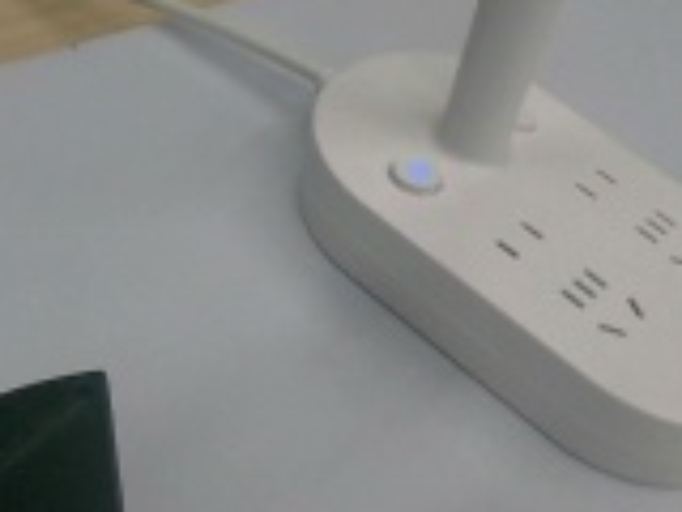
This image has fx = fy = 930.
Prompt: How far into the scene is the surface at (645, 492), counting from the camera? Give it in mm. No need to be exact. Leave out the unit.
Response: 251

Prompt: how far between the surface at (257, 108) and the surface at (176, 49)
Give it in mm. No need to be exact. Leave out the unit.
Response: 40

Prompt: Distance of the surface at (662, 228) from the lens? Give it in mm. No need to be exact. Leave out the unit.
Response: 287

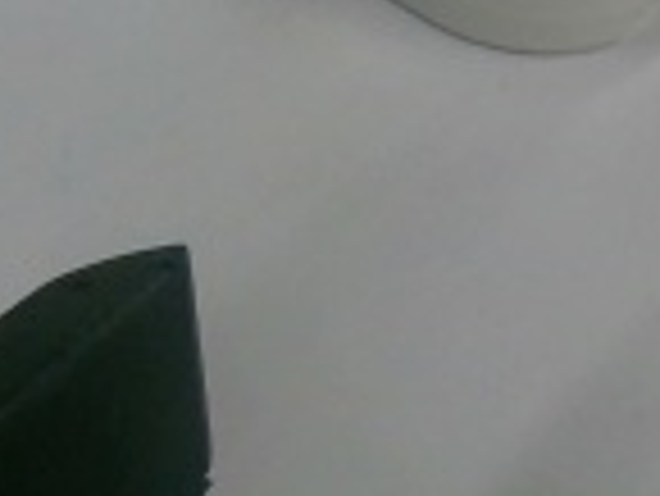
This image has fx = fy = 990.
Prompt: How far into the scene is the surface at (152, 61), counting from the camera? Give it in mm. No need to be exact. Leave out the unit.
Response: 284

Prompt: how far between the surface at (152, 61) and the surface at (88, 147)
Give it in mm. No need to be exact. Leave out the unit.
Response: 33

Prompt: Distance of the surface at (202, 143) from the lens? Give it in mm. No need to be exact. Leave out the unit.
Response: 269

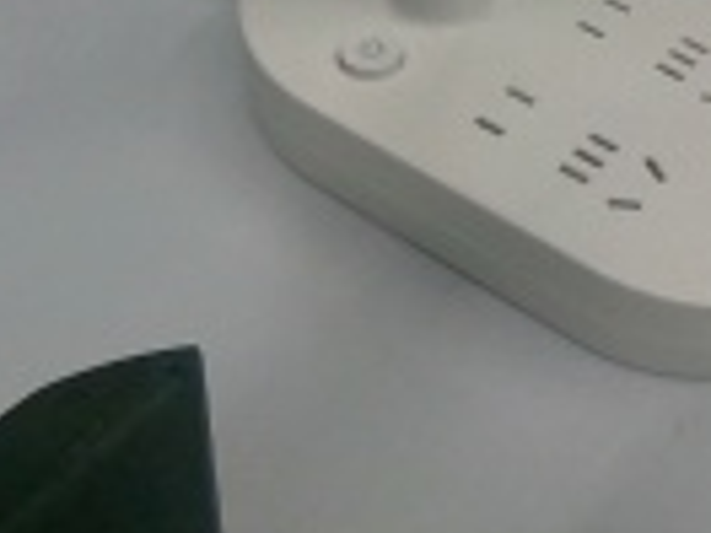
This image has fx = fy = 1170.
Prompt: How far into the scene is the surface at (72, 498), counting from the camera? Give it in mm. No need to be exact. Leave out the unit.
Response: 77

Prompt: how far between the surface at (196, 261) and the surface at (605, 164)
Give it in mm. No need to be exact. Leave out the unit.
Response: 103

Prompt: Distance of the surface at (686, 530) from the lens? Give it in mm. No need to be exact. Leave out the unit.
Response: 249

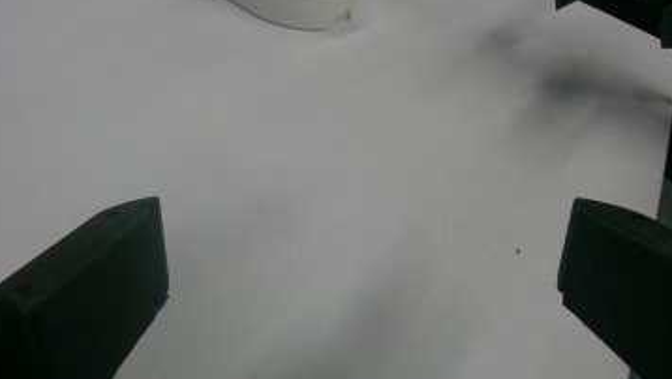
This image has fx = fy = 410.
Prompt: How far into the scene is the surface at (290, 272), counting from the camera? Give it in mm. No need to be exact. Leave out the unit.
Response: 169

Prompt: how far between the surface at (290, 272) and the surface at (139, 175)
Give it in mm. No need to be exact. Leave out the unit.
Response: 81

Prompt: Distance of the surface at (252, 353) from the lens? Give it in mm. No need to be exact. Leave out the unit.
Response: 145

